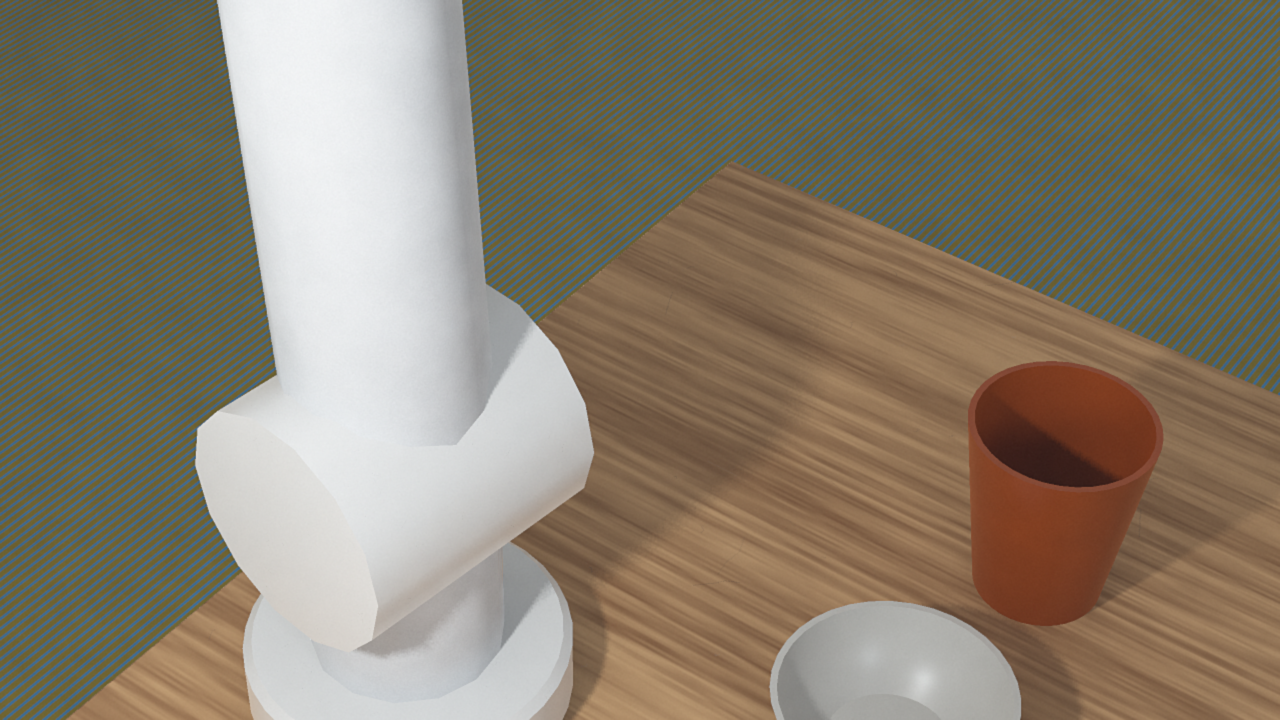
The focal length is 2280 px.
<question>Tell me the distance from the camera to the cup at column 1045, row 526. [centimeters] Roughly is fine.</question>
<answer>98</answer>
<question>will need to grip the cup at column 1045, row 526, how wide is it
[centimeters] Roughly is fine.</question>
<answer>7</answer>
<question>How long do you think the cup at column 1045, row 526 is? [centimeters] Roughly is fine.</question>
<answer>12</answer>
